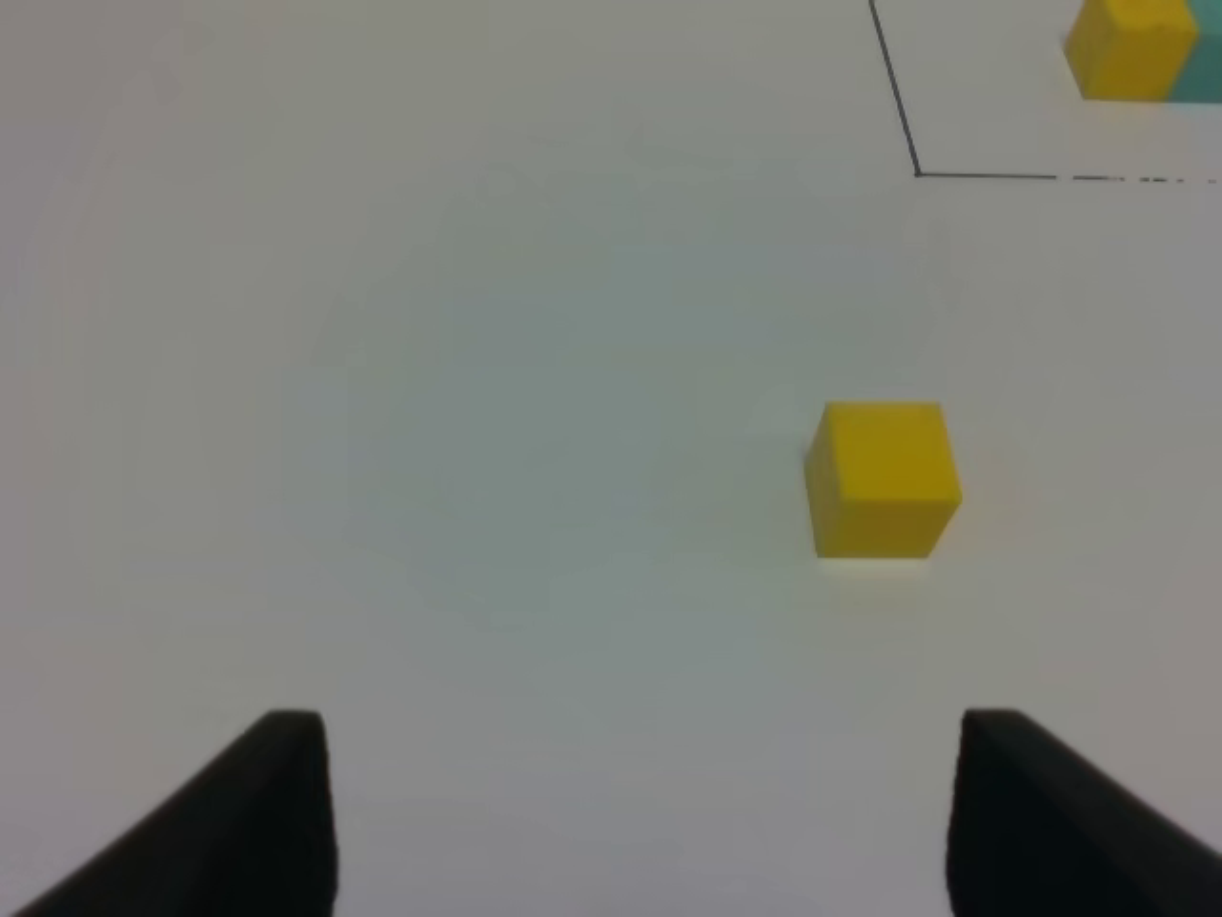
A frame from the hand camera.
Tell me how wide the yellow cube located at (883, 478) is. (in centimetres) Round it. 5
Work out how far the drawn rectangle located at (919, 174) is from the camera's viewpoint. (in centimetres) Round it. 51
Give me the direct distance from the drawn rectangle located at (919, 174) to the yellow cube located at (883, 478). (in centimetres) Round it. 20
